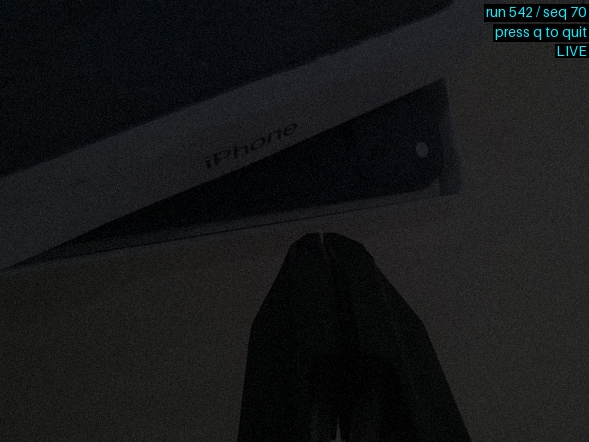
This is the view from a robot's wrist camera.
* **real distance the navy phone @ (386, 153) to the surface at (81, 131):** 93 millimeters
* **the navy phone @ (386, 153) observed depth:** 126 millimeters
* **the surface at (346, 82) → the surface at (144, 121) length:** 49 millimeters
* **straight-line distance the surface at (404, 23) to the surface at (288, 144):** 44 millimeters
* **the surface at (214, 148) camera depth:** 89 millimeters
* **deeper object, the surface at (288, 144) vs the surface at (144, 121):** The surface at (288, 144)
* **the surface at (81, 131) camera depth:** 74 millimeters
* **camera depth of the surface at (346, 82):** 91 millimeters
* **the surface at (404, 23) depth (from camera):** 94 millimeters
